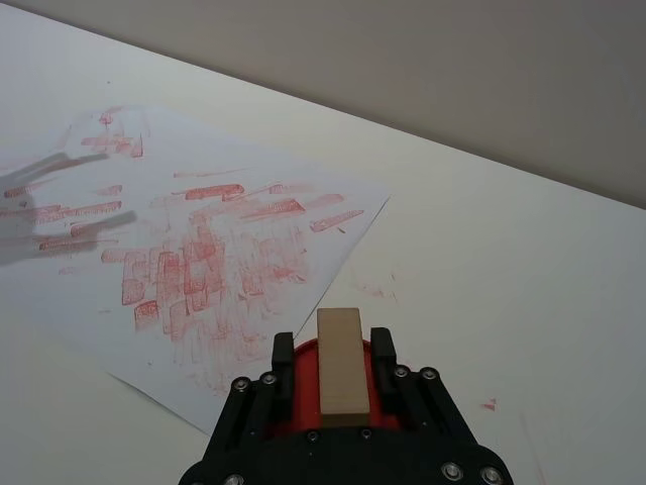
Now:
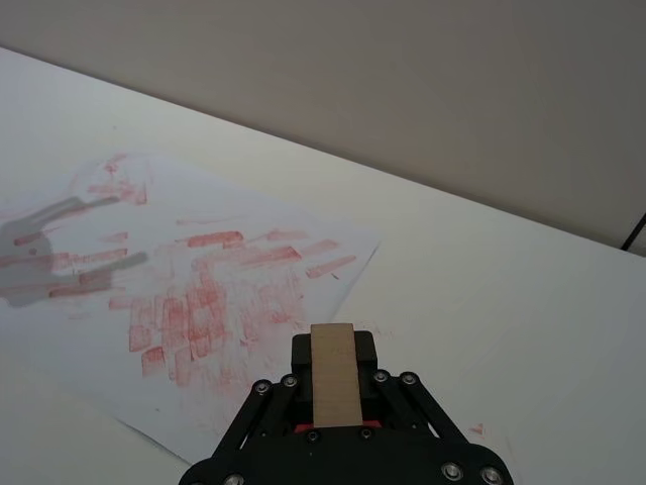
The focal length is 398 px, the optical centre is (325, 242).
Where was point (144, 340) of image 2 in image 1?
[138, 293]
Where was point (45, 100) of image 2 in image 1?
[38, 53]
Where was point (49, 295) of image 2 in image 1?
[40, 248]
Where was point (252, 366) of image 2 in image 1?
[251, 320]
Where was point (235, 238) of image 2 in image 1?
[236, 191]
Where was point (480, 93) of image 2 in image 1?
[501, 34]
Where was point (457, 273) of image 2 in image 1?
[471, 228]
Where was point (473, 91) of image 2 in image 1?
[494, 32]
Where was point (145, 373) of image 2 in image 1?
[138, 326]
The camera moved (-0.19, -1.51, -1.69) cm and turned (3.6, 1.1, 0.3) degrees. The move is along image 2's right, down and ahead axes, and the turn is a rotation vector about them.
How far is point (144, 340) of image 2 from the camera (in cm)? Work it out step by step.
Same point in image 1: (138, 293)
Lens distortion: small
Corrected for the turn = (138, 293) rotated by (-3.6, -1.1, -0.3) degrees = (127, 320)
Disparity in y = 320 - 340 = -20 px
Pixels from centre = 320 - 242 = 78 px
Depth = (focal length * move down - pixels from centre * move ahead) / disparity = (398 * (-1.51) - 78 * (-1.69)) / (-20) = (-600.98 - (-131.82)) / (-20) = -469.16 / (-20) = 23.5 cm
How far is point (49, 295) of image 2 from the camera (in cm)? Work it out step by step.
Same point in image 1: (40, 248)
Lens distortion: small
Corrected for the turn = (40, 248) rotated by (-3.6, -1.1, -0.3) degrees = (27, 275)
Disparity in x = 27 - 49 = -22 px
Pixels from centre = 27 - 325 = -298 px
Depth = (focal length * move right - pixels from centre * move ahead) / disparity = (398 * (-0.19) - (-298) * (-1.69)) / (-22) = (-75.62 - 503.62) / (-22) = -579.24 / (-22) = 26.3 cm
